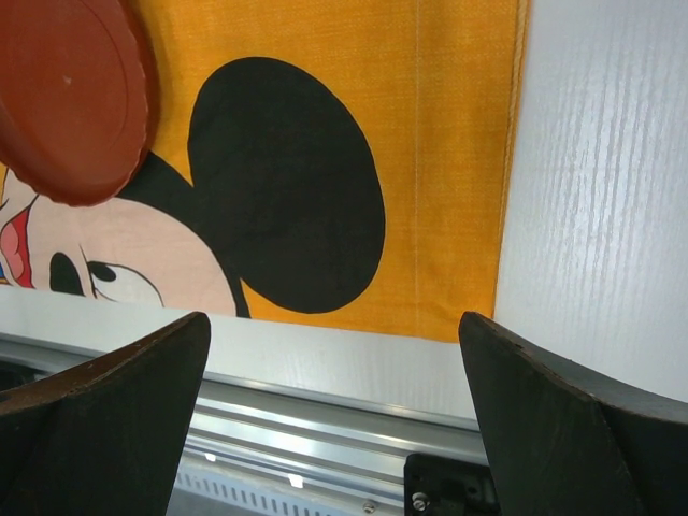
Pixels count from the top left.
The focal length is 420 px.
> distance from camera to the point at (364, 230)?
10.1 in
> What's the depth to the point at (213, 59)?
9.8 in
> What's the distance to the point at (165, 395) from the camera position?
4.4 in
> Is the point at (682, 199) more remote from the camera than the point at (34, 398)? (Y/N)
Y
